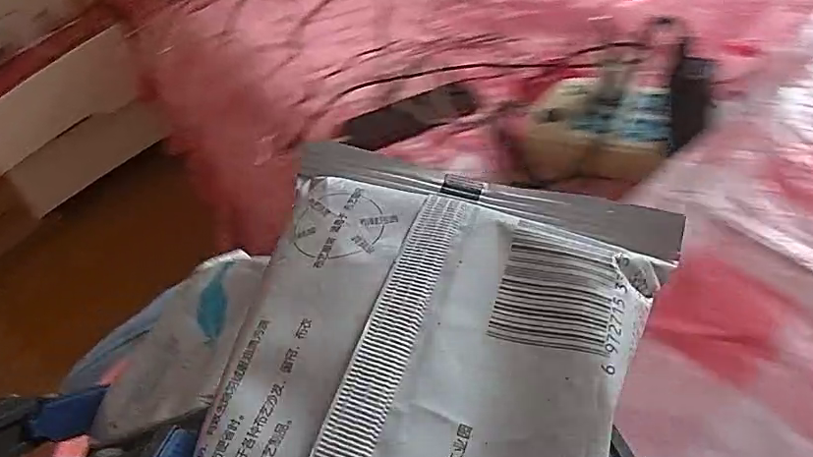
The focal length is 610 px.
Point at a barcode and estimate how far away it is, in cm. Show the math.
Pixel: (558, 294)
Endpoints: (500, 282), (620, 315)
Size in the image = sqrt((620 - 500)^2 + (315 - 282)^2) = 124 px
Actual size: about 2.5 cm
Distance = focal length * actual size / size in the image = 610 * 2.5 / 124 = 12.3 cm
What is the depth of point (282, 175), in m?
0.598
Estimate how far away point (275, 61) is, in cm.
77.7
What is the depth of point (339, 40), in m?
0.779
